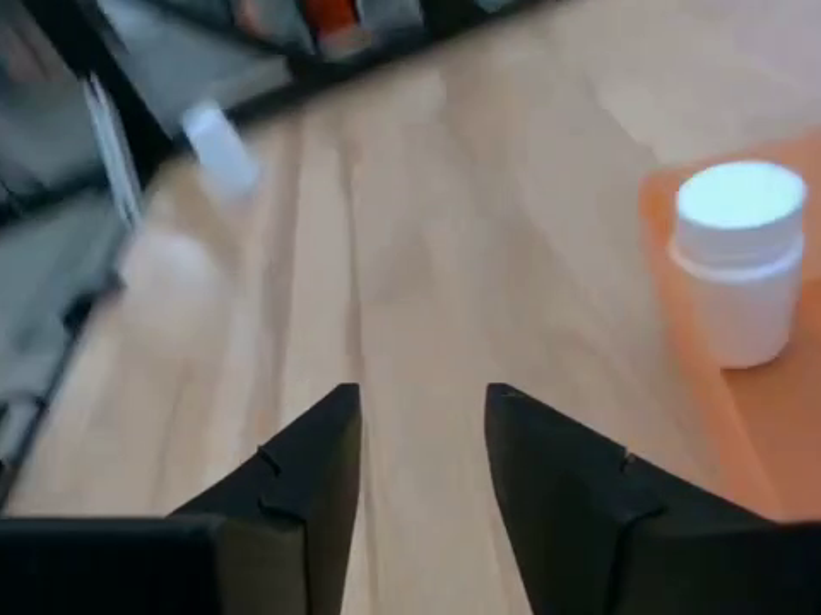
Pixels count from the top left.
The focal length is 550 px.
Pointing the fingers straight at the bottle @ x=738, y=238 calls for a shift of 10.4 cm to the right and 1.8 cm up.
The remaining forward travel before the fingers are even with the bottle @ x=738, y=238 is 7.0 cm.
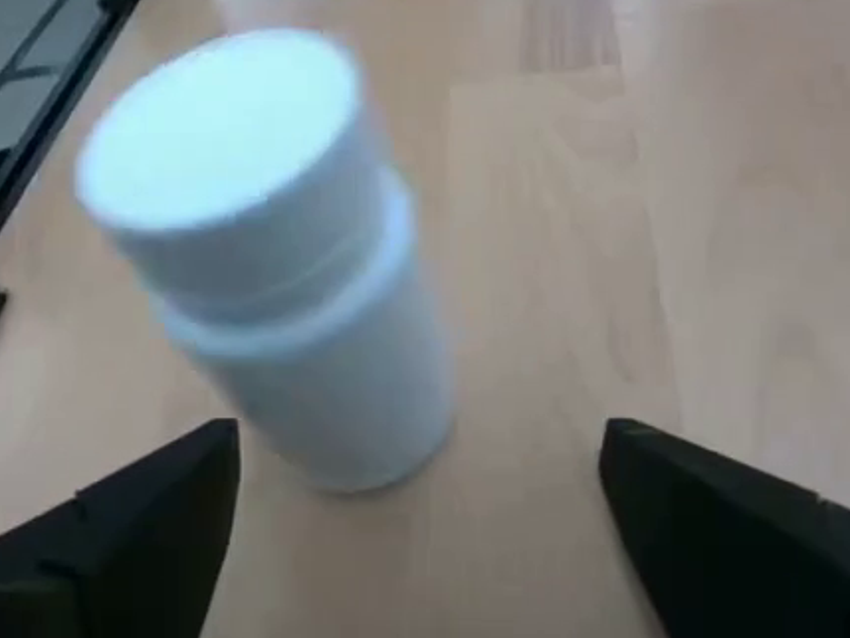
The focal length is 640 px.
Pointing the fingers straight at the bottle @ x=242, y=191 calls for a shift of 2.2 cm to the left and 4.6 cm up.
